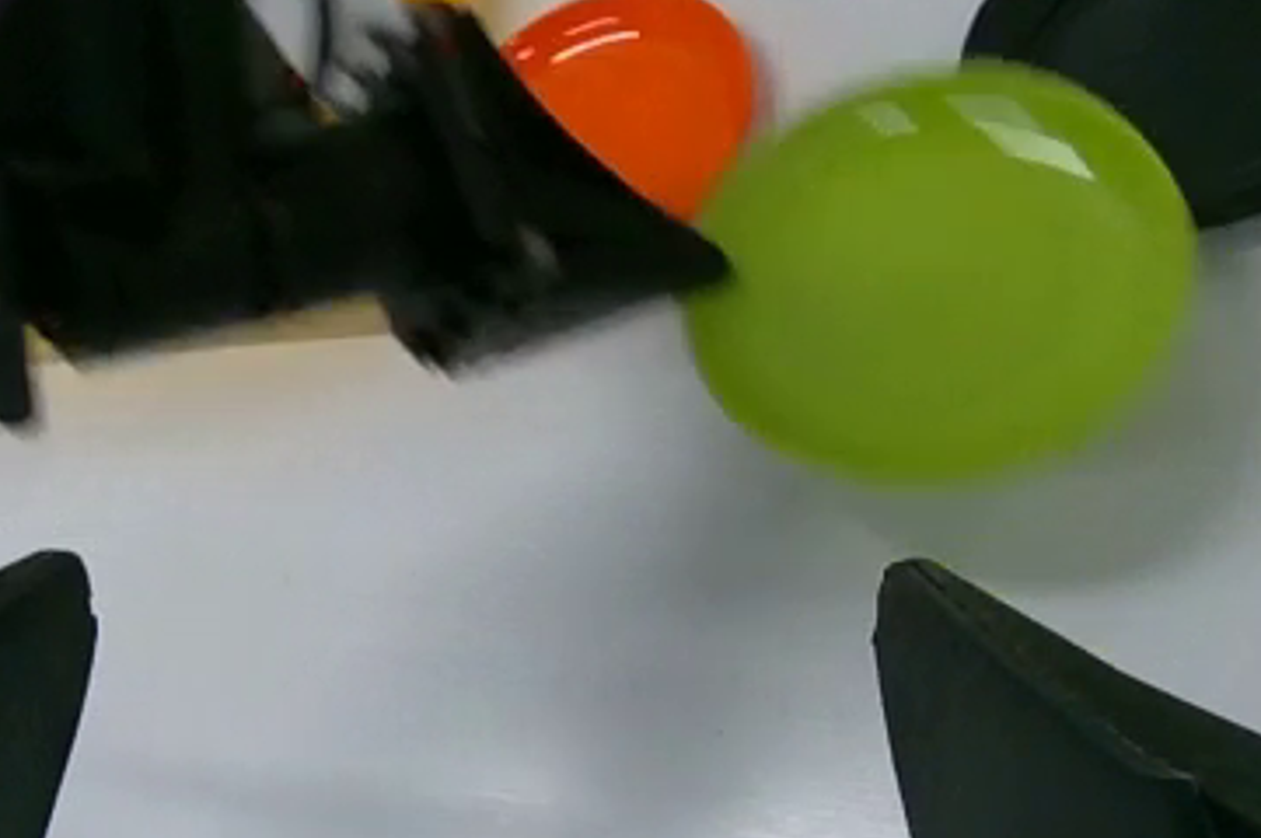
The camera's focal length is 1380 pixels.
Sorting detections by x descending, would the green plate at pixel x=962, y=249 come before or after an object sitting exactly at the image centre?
before
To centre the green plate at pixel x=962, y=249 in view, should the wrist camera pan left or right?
right
